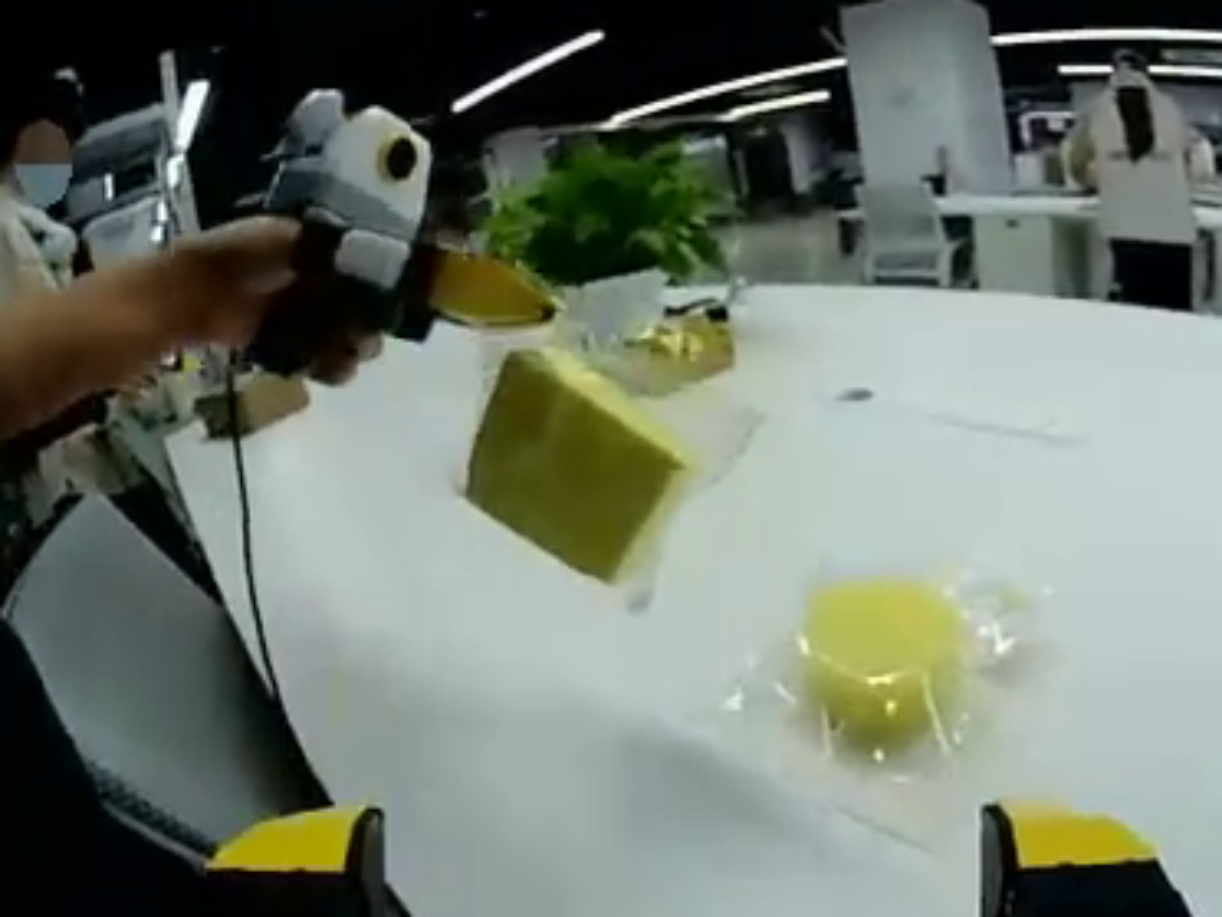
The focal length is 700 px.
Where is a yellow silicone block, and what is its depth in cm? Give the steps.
Location: (576, 465)
Opposite edges: (526, 534), (617, 389)
Apparent span = sqrt((617 - 526)^2 + (534 - 389)^2) = 171 px
Physical span: about 6.6 cm
Depth = focal length * physical span / apparent span = 700 * 6.6 / 171 = 27.0 cm
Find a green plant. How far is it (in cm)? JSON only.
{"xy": [612, 211], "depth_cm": 88.7}
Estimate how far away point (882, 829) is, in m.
0.25
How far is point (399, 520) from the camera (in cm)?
63.2
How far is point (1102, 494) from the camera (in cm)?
43.6
